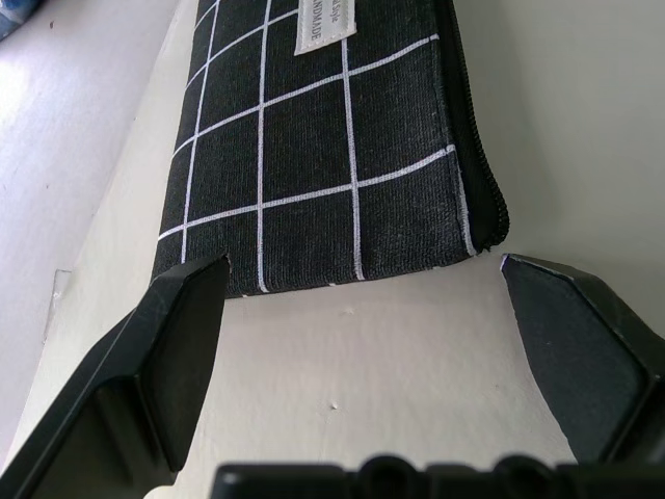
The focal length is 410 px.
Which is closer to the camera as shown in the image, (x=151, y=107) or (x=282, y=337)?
(x=282, y=337)

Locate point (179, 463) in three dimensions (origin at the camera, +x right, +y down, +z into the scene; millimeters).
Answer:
(-27, 37, 73)

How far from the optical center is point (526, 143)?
117 millimetres

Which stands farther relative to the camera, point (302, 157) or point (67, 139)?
point (67, 139)

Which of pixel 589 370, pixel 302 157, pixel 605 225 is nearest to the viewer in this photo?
pixel 589 370

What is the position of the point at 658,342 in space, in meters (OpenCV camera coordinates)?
(0.051, 0.014, 0.063)

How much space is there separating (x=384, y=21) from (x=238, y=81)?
0.07m

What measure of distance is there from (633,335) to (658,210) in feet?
0.17

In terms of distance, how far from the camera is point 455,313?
0.381ft

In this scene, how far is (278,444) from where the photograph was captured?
13.5 cm

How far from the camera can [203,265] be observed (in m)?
0.09

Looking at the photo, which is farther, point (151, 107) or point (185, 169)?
point (151, 107)

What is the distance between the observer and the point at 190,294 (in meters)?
0.08

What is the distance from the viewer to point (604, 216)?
0.339 ft

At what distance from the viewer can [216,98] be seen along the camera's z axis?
0.17m

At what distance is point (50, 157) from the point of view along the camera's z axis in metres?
0.29

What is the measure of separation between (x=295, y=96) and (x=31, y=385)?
205 mm

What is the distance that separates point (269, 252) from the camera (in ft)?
0.45

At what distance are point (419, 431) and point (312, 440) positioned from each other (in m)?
0.04

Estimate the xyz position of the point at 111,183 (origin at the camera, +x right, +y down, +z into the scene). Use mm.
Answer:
(-128, -41, 240)

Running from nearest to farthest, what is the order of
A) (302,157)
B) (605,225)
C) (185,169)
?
1. (605,225)
2. (302,157)
3. (185,169)

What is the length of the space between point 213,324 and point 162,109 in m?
0.19

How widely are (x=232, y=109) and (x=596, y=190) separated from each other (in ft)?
0.43
